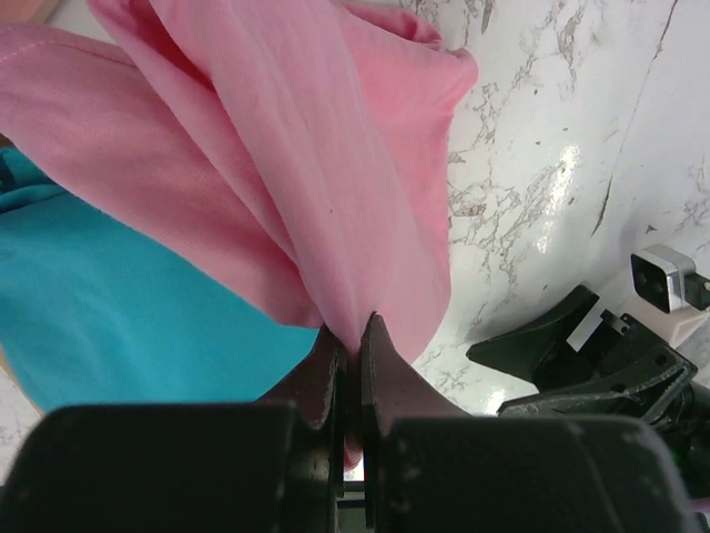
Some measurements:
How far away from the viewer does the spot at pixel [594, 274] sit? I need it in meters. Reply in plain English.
It's about 0.388 m away.

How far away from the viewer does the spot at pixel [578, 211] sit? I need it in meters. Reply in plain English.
It's about 0.360 m away.

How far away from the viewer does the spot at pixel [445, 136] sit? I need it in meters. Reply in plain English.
It's about 0.292 m away.

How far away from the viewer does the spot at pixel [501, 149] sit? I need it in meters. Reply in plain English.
It's about 0.329 m away.

